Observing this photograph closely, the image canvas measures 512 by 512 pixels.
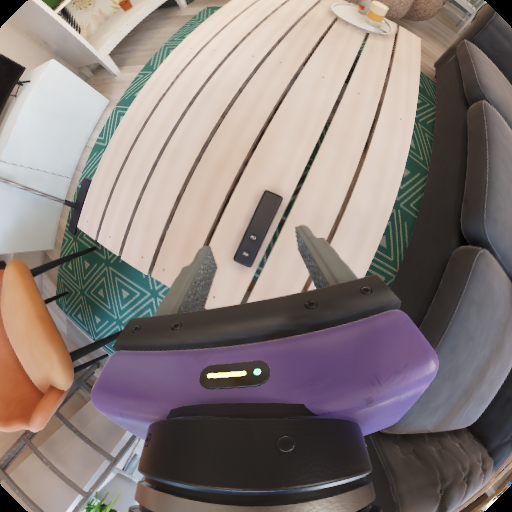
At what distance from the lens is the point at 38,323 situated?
0.310 m

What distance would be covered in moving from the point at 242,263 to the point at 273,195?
0.490ft

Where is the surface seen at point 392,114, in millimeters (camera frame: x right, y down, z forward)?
(360, -373, 370)

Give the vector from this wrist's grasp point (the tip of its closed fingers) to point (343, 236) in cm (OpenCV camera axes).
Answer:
(18.6, -3.4, 22.4)

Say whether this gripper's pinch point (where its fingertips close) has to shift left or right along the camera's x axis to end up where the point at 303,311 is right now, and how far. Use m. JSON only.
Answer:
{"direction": "right", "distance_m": 0.017}

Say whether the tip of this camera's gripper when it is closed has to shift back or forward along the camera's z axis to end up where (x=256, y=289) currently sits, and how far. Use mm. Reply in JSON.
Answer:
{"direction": "forward", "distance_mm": 246}

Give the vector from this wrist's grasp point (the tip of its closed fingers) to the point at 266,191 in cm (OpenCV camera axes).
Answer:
(2.2, -12.1, 21.3)

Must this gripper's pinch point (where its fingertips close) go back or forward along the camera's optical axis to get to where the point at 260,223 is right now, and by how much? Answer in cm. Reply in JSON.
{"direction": "forward", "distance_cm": 21.8}

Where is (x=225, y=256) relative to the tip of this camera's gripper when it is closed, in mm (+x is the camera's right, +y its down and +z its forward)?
(-63, 8, 245)

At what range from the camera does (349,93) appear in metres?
0.375

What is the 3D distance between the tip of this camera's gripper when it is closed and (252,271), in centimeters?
24.7

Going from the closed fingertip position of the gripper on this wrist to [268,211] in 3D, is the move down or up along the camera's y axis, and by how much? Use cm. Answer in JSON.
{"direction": "up", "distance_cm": 8.0}

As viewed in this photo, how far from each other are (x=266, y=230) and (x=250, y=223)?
0.035m

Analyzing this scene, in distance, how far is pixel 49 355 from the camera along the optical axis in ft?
1.008

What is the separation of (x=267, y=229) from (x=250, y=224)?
0.035 metres

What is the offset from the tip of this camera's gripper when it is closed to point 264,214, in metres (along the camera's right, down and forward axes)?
(0.018, -0.074, 0.216)

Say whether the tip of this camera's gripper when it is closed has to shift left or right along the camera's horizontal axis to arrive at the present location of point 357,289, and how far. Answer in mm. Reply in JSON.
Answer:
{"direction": "right", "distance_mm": 38}

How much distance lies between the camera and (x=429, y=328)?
0.335 meters

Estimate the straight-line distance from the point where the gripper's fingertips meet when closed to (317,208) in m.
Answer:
0.273

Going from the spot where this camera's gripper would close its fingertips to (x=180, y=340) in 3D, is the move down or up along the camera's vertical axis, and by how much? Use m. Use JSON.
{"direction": "down", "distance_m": 0.037}
